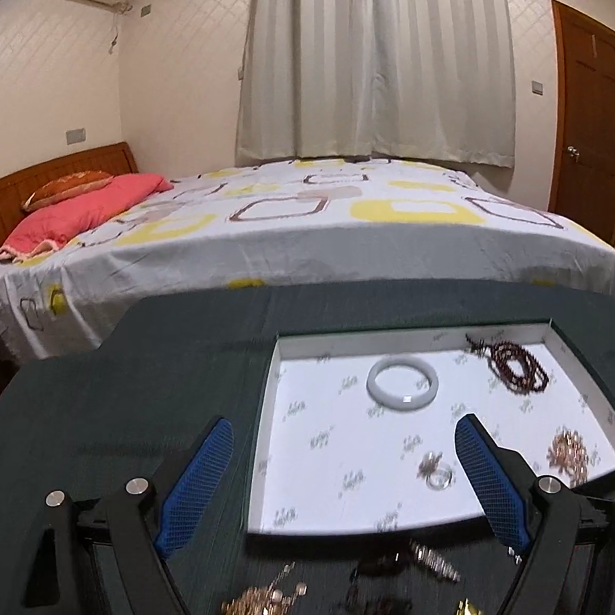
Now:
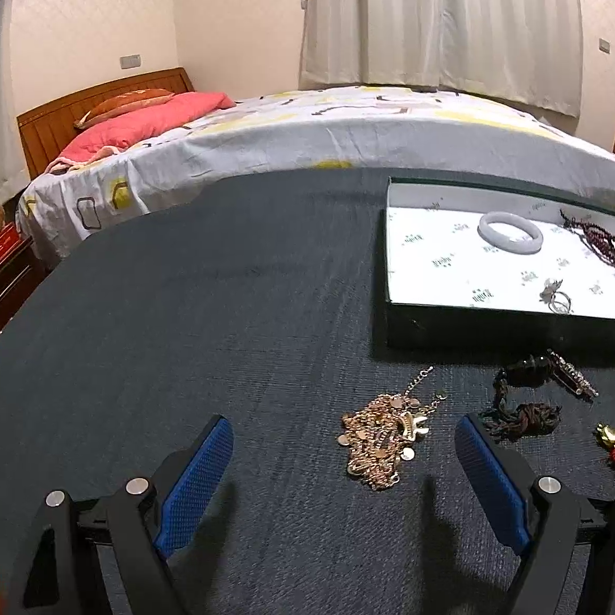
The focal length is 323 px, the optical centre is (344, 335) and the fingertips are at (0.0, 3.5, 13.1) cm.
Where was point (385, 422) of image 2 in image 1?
[253, 612]
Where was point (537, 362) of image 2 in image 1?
[391, 561]
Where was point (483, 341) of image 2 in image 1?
[339, 543]
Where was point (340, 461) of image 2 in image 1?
out of view
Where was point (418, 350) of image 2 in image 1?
[285, 546]
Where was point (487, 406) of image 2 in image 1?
[341, 598]
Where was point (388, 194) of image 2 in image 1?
[275, 351]
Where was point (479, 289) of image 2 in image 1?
[352, 472]
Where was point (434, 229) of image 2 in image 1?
[320, 391]
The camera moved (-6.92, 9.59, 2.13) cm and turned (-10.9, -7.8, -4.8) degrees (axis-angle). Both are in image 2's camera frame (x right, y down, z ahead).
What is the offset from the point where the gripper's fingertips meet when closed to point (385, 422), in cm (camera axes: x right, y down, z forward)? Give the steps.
In image 1: (253, 612)
Lens distortion: too large to triangulate
Depth by eye ≈ 15.6 cm
Right of the camera ≈ 2.0 cm
Down from the camera ≈ 4.4 cm
From the fingertips = (right, down, depth) − fingertips = (2.0, 4.4, 15.6) − (0.0, 3.5, 13.1) = (2.0, 0.9, 2.5) cm
Between the fingers? no
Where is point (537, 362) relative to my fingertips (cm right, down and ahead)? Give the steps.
In image 1: (391, 561)
Lens distortion: too large to triangulate
Depth by eye ≈ 16.3 cm
Right of the camera ≈ 11.2 cm
Down from the camera ≈ 1.6 cm
From the fingertips = (right, down, depth) − fingertips = (11.2, 1.6, 16.3) − (0.0, 3.5, 13.1) = (11.2, -1.9, 3.2) cm
Between the fingers? no
